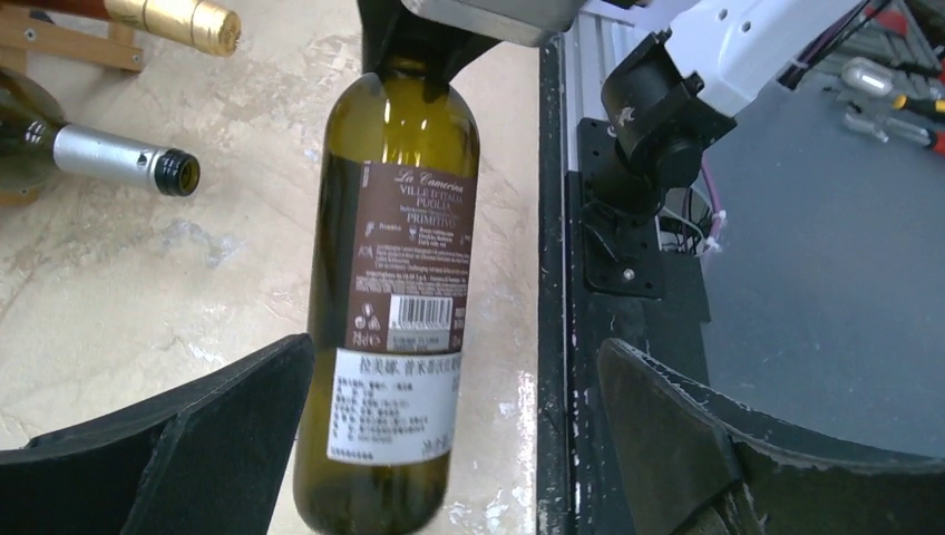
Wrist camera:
<question>From the camera's view, if the gripper moved a little rightward, would the space between it and the black cap at pixel [178, 166] get larger or smaller?</question>
<answer>larger</answer>
<question>If the camera wanted to lean toward the wine bottle at pixel [195, 22], which way would it lean, left or right?</question>
<answer>left</answer>
<question>If the image were mistakenly rotated 180 degrees, which side of centre would the black cap at pixel [178, 166] land on, right or left?</question>
<answer>right</answer>
<question>Would you need to add to the rack at pixel [28, 33]'s x-coordinate to reach the centre's x?</question>
<answer>yes</answer>
